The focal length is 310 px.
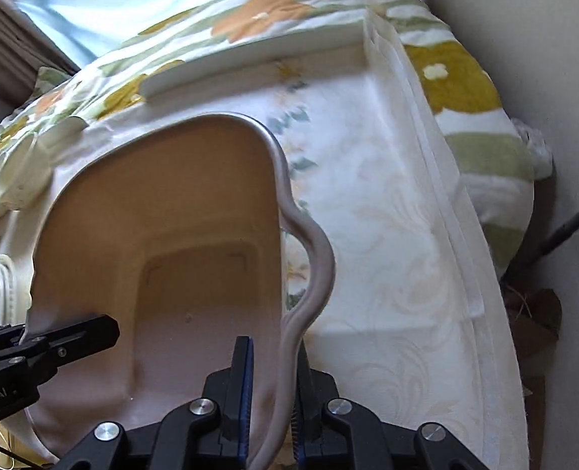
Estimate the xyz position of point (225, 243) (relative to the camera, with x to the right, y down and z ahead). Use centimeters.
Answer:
(-3.4, 0.4, 16.2)

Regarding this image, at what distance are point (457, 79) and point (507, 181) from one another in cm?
21.3

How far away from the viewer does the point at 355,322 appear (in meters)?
0.161

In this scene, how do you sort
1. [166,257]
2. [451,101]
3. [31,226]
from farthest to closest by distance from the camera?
1. [451,101]
2. [31,226]
3. [166,257]

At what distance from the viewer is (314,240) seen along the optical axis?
3.25 inches

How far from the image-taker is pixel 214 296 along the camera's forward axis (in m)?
0.153

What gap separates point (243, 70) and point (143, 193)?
197 millimetres

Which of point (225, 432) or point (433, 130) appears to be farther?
point (433, 130)

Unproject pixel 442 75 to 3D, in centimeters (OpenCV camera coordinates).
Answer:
(27.4, -29.1, 44.9)

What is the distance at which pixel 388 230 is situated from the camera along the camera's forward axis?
0.592 ft

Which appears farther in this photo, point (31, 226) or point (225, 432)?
point (31, 226)

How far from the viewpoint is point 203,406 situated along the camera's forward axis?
6.9 cm

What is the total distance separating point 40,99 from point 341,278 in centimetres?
154.1

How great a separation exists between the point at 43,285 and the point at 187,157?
0.335ft

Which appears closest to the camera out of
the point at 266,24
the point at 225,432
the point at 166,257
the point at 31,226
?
the point at 225,432

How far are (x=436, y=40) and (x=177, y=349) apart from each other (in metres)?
0.701

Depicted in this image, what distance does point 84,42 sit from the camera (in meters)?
1.061

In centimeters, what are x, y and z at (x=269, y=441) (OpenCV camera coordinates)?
(-0.4, 5.2, 6.6)

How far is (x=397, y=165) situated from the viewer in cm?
19.9

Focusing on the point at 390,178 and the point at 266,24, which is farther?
the point at 266,24

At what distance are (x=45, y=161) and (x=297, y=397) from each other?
1.330 ft

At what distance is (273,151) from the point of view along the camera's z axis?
100 mm

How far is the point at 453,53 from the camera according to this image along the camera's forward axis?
18.33 inches
